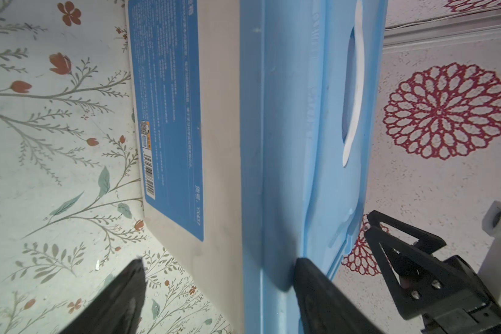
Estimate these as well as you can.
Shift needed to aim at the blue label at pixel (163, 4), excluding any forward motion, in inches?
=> 1.5 inches to the left, then 4.4 inches up
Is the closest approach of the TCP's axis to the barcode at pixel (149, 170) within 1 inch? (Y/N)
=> N
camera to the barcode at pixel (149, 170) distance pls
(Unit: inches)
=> 7.9 inches
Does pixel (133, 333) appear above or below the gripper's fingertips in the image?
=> below
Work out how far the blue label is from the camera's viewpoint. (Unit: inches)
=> 5.6 inches
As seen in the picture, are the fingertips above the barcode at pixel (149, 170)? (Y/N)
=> N
